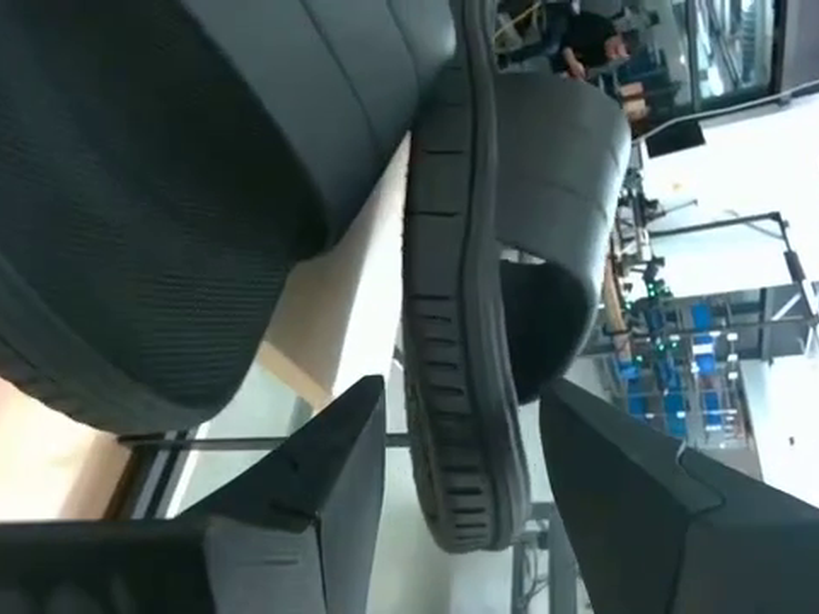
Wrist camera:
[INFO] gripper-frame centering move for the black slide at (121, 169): left by 7.0 cm / up by 4.3 cm
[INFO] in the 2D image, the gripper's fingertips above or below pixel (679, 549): above
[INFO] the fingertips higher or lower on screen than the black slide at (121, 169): lower
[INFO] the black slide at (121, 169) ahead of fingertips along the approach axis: 1.5 cm
